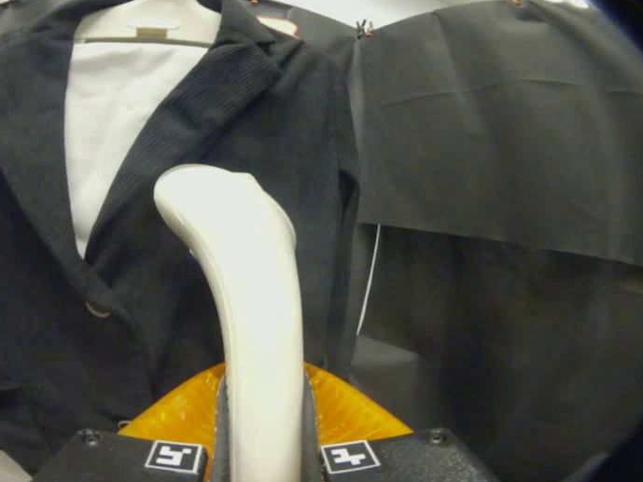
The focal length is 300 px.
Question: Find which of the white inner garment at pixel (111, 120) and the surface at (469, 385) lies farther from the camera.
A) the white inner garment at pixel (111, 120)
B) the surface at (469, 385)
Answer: B)

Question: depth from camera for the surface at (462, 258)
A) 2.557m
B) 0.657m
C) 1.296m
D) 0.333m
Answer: B)

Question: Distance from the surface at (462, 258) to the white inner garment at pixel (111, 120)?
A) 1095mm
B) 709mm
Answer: B)

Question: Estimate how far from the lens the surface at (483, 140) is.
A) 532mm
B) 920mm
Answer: A)

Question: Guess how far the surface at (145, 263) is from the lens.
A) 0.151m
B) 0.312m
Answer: A)

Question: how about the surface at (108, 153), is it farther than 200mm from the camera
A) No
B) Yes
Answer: A)

